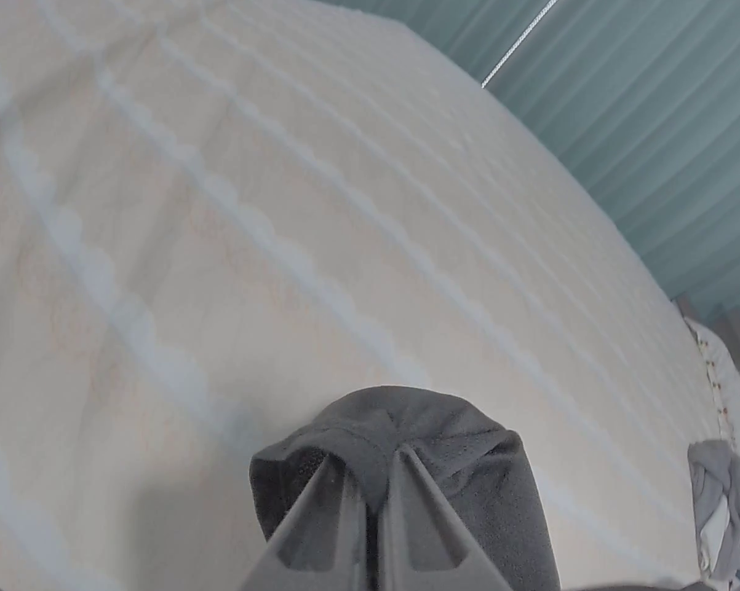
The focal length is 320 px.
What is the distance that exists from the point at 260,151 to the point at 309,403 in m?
0.156

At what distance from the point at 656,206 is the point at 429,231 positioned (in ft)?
4.542

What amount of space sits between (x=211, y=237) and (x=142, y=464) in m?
0.102

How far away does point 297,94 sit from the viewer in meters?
0.248

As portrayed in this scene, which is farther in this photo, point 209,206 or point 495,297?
point 495,297

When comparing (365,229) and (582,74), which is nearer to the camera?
(365,229)

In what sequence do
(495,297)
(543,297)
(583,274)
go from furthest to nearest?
(583,274) > (543,297) > (495,297)

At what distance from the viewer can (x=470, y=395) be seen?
17.7cm

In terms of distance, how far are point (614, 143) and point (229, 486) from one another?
1458 millimetres

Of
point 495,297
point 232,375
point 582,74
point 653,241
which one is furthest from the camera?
point 653,241

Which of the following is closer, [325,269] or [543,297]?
[325,269]

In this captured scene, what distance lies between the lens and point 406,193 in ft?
0.819

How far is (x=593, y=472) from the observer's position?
0.201m

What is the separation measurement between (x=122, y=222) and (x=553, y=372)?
11.82 inches

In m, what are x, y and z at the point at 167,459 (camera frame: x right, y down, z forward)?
(-0.069, 0.057, 0.091)

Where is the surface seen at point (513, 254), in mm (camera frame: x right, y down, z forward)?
(142, -40, 298)

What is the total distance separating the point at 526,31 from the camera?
87.1 cm

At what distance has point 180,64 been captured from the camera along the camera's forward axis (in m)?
0.192

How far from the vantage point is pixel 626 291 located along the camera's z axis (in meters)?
0.513

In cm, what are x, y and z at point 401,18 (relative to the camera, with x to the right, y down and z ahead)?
(13.2, -112.7, 102.9)

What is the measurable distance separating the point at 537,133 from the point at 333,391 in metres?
1.351

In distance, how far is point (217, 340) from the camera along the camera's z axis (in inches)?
4.78

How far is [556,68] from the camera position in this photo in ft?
2.966
